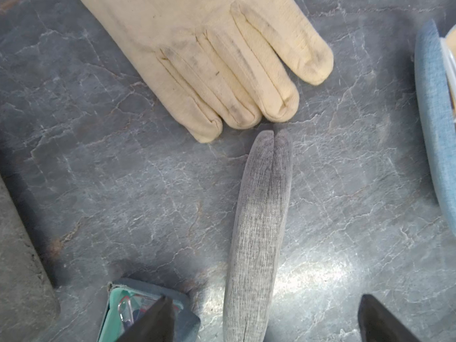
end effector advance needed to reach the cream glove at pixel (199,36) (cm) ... 13.8
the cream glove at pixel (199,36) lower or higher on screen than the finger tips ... higher
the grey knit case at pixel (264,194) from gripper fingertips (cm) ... 6.3
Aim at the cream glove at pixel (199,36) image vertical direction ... up
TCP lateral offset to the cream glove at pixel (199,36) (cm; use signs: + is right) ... -4.7
